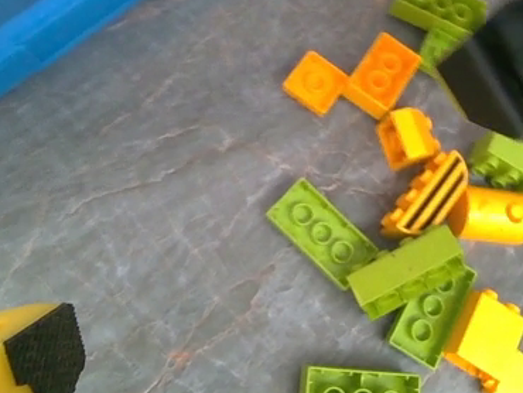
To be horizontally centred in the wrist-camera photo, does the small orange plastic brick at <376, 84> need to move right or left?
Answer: left
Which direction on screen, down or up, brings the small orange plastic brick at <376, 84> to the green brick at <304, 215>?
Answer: down
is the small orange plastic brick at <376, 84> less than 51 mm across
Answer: yes
